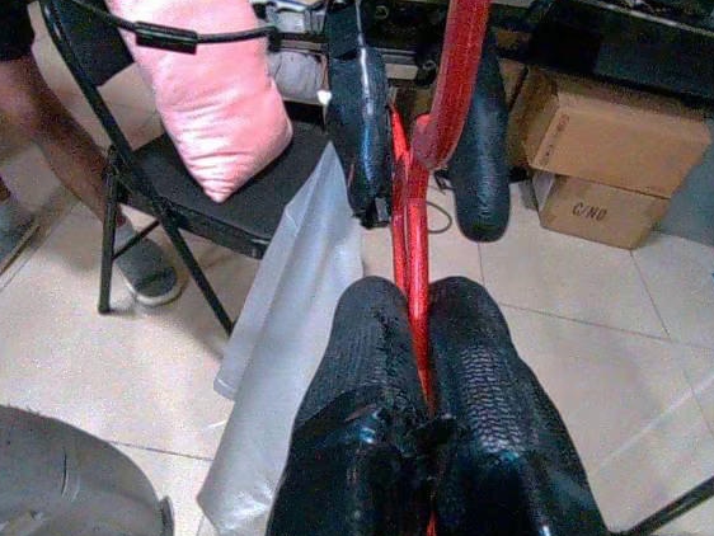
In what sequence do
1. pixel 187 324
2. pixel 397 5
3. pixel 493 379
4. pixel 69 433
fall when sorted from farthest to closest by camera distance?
pixel 187 324 > pixel 69 433 > pixel 397 5 > pixel 493 379

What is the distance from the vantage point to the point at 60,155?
97.5 cm

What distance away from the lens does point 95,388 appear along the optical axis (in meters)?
0.99

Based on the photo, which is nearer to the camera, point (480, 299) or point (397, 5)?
point (480, 299)

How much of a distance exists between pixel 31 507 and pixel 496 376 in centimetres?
34.8

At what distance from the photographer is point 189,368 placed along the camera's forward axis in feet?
3.40

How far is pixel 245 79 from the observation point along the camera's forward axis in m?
0.89

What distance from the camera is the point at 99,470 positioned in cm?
37.0

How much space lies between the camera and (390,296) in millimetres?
82

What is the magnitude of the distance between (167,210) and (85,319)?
39.1 centimetres

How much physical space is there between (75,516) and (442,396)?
37.4 cm

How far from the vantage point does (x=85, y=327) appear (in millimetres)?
1075

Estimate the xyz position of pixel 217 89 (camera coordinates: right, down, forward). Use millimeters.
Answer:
(-231, -295, 853)

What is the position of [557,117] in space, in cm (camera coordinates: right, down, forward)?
(50.8, -38.2, 127.8)

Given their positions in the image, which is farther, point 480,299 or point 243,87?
point 243,87

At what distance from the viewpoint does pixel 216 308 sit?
0.98m

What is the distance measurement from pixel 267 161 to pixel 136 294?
43.0cm

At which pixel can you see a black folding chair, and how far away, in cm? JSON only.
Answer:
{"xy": [187, 205], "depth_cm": 86.4}

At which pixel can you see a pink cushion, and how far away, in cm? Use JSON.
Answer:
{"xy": [192, 83], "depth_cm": 82.8}
